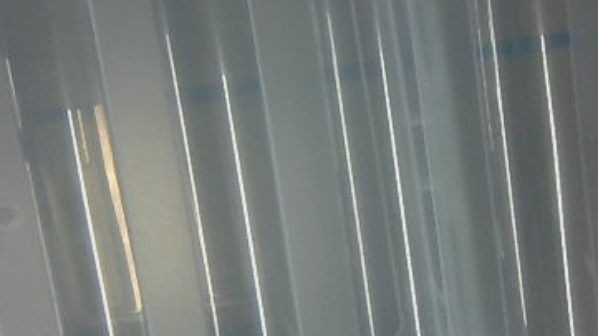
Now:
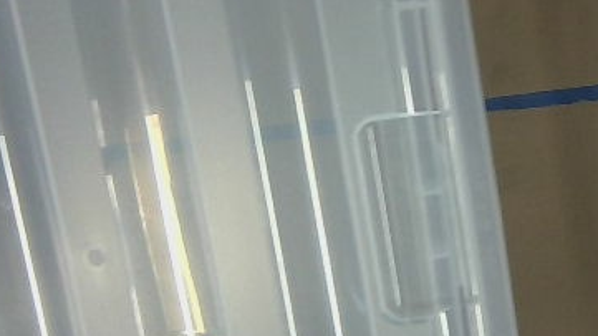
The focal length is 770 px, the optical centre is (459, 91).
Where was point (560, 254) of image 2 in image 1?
hidden
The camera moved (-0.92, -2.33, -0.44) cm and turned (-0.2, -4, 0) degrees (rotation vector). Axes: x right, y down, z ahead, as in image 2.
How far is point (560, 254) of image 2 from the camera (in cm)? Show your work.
In image 1: hidden, so can't triangulate
Depth by eye ≈ 50.3 cm
